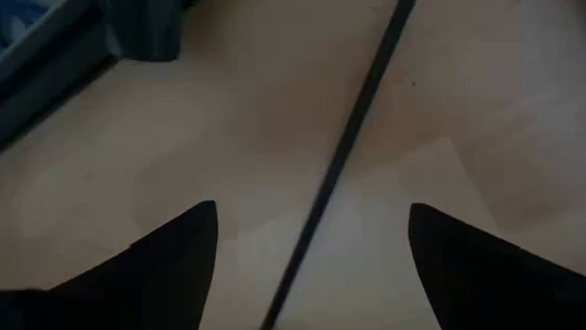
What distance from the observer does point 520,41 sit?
113 millimetres

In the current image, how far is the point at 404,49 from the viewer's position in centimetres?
12.0

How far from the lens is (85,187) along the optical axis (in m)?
0.163

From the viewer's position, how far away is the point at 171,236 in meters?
0.079

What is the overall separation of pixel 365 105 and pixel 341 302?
8.2 cm

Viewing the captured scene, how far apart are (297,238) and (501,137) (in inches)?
3.24

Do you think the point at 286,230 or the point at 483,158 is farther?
the point at 286,230

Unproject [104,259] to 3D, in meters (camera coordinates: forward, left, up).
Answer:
(0.173, 0.093, -0.047)

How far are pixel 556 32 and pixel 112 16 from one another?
13.2 centimetres

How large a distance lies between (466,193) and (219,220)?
0.317 feet

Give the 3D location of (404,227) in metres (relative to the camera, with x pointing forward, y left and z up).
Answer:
(0.137, -0.042, -0.023)

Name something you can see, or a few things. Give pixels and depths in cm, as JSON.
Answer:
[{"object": "stick", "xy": [346, 143], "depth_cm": 13.3}]

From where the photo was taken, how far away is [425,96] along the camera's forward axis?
0.123m

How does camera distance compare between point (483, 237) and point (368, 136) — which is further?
point (368, 136)

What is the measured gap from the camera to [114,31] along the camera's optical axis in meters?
0.104

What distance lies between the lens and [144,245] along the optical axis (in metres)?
0.074

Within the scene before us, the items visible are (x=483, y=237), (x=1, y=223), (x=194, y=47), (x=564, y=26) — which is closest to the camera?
(x=483, y=237)

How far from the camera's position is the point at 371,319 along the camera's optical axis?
0.152 metres
